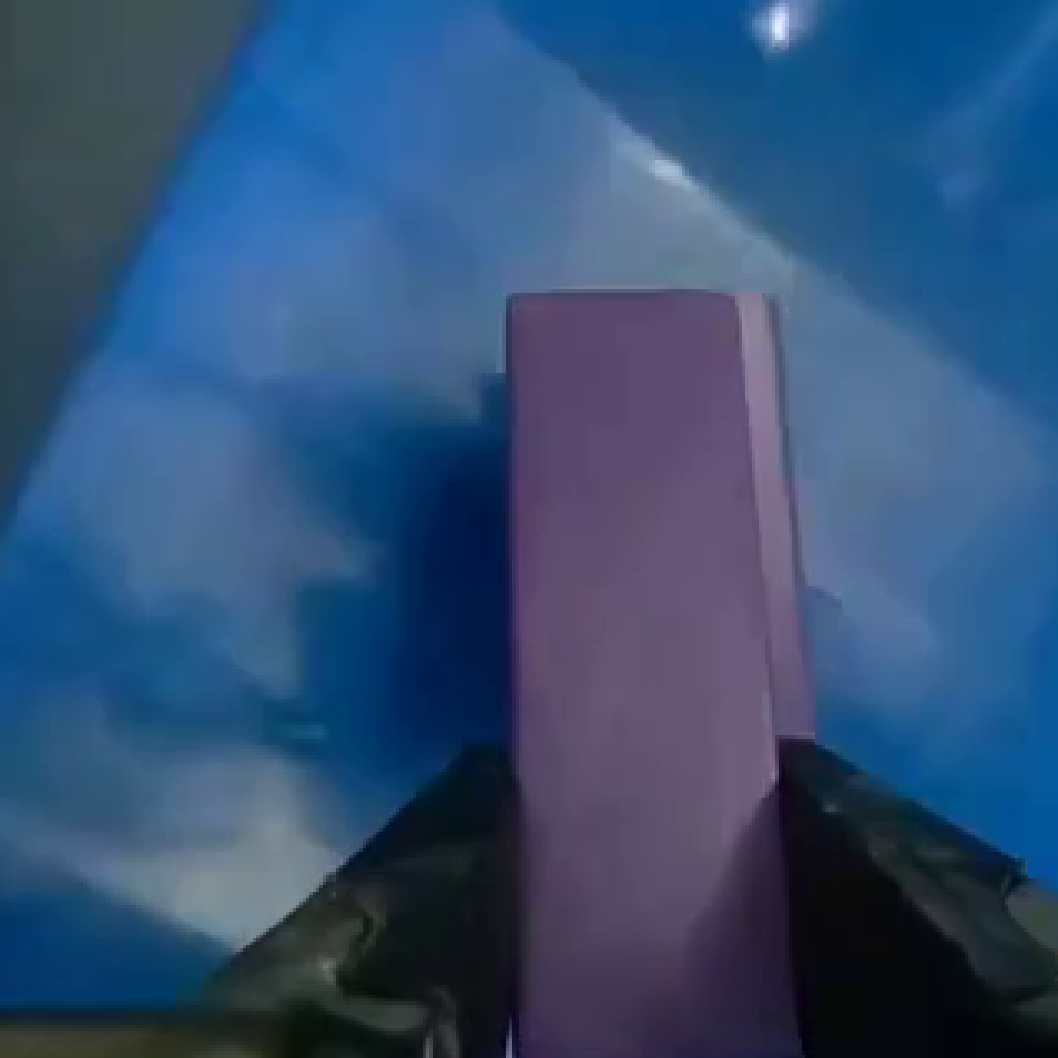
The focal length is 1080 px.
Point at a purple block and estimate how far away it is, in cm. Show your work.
Position in the image: (657, 567)
Opposite edges: (518, 678), (804, 674)
Span in the image = sqrt((804 - 518)^2 + (678 - 674)^2) = 286 px
Actual span ≈ 2.8 cm
Depth = focal length * actual span / span in the image = 1080 * 2.8 / 286 = 10.6 cm
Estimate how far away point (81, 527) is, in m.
0.146
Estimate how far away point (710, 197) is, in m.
0.154
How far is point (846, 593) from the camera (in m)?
0.159
